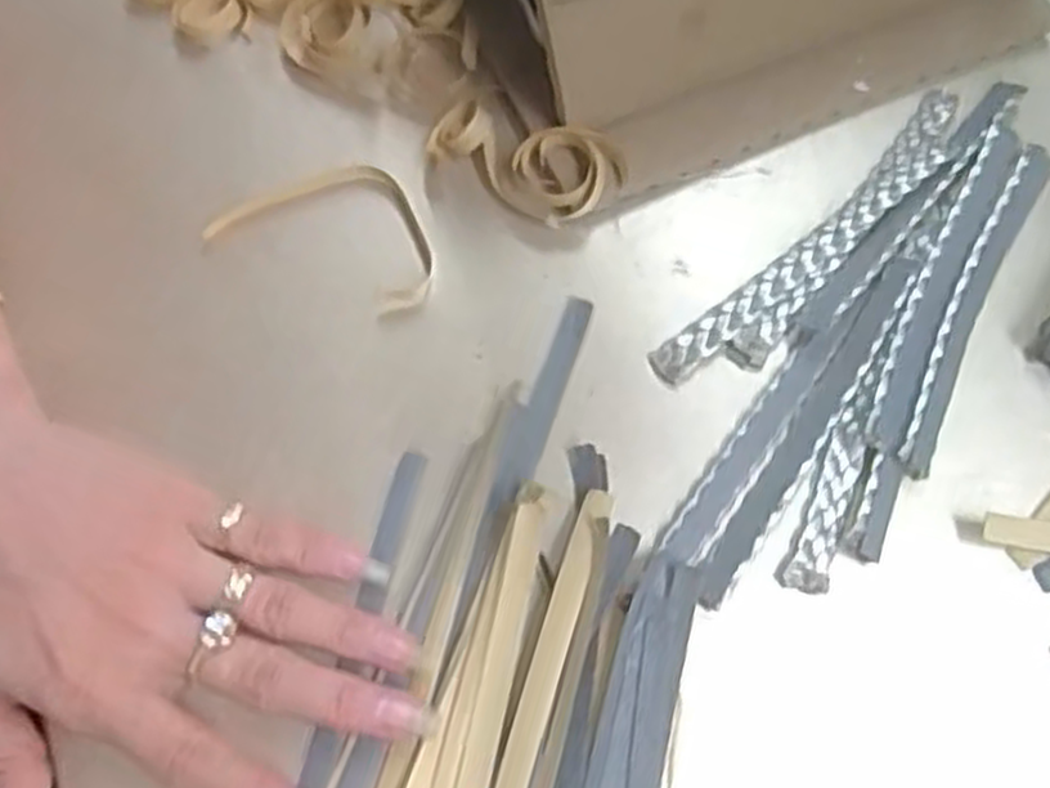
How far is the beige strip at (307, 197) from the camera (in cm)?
35.6
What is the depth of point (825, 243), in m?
0.349
